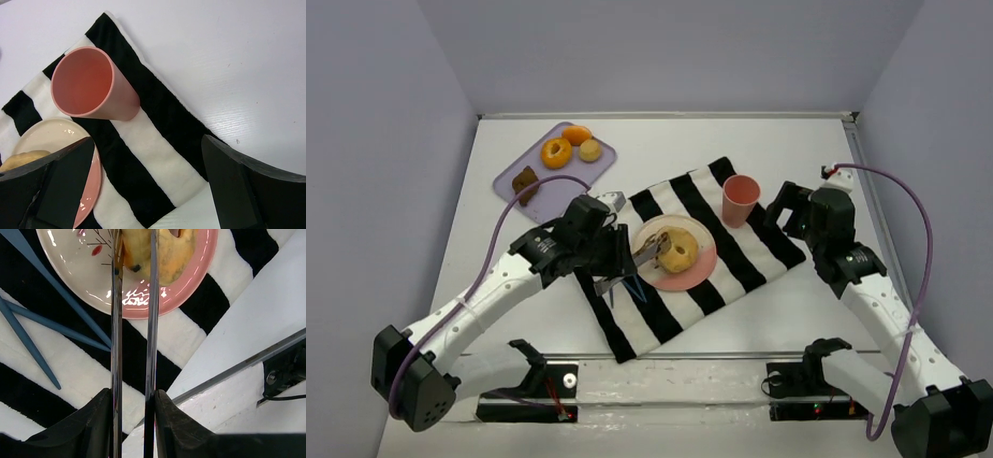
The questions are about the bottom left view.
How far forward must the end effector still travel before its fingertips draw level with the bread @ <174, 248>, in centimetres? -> 12.6 cm
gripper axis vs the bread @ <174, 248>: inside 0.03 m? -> Nope
